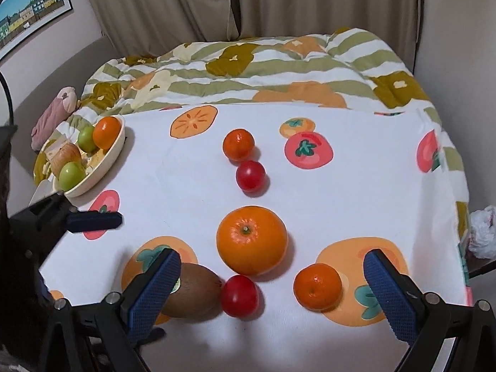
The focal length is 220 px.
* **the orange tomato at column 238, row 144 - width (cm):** 3.8
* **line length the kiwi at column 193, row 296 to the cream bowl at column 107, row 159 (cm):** 26.4
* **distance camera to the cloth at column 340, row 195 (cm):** 21.5
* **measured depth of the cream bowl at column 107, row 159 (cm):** 26.8
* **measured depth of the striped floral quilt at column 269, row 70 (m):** 0.712
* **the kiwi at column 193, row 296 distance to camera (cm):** 14.1
